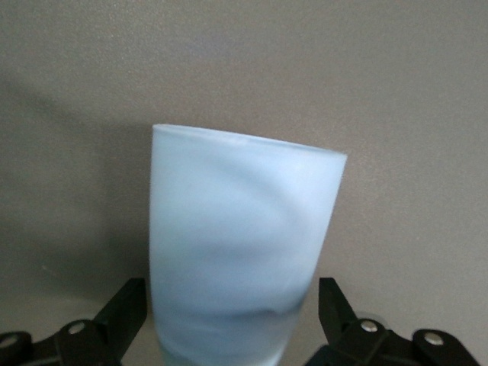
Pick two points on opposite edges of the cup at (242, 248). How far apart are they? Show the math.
True size ≈ 8.4 cm
Endpoints: (150, 244), (319, 253)
Size in the image = √((319 - 150)² + (253 - 244)²) = 169 px
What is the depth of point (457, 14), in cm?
18.0
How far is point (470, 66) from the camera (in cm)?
18.8
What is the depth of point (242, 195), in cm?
10.8
